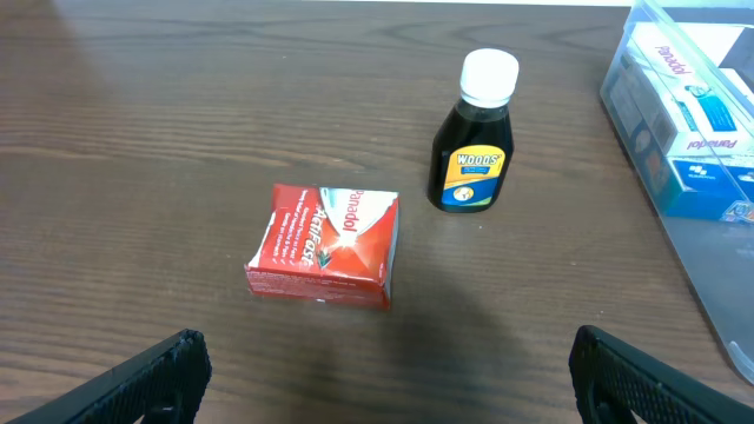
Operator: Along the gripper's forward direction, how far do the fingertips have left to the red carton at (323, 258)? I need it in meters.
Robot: 0.114 meters
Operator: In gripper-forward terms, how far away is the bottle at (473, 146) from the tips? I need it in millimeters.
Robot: 158 millimeters
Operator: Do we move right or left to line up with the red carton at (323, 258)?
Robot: left
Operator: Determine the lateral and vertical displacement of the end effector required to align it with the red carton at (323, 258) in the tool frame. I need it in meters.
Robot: left: 0.032 meters, down: 0.048 meters
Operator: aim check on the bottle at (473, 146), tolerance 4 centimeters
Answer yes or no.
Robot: no
